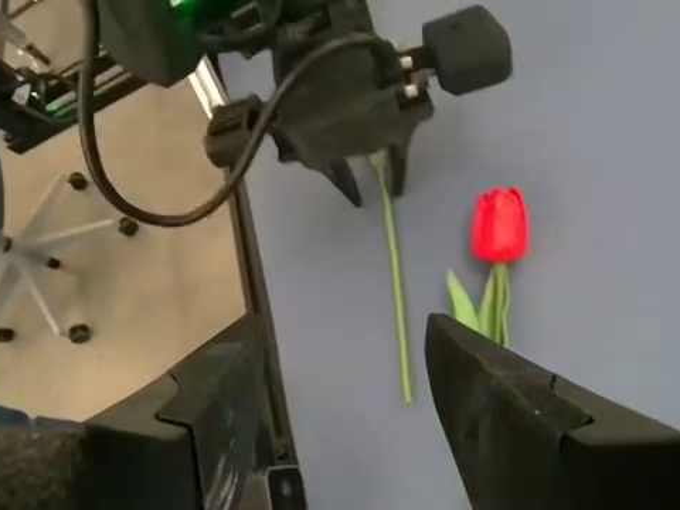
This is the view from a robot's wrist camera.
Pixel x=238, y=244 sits 0.373 m from the camera.
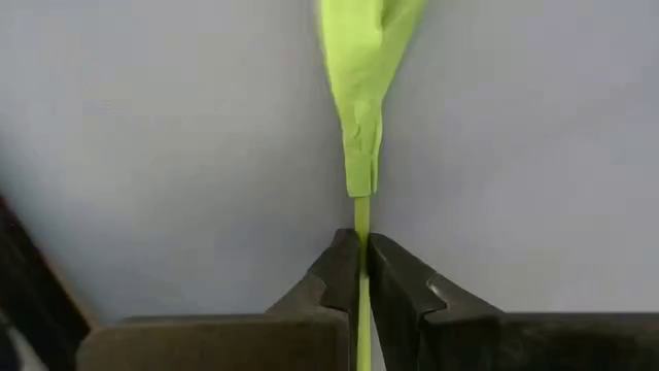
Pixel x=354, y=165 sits 0.100 m from the camera.
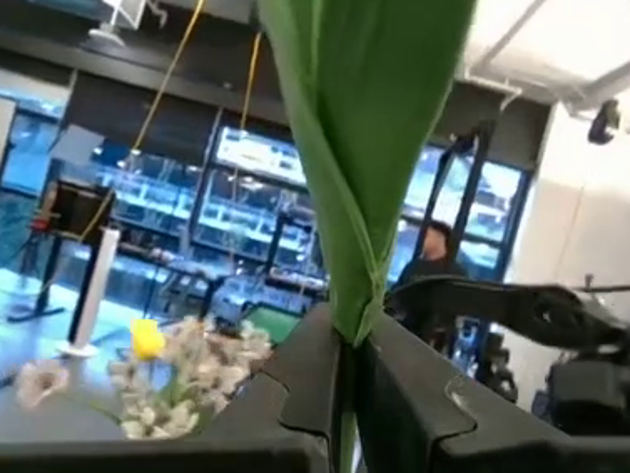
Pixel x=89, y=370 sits 3.453 m from the camera.
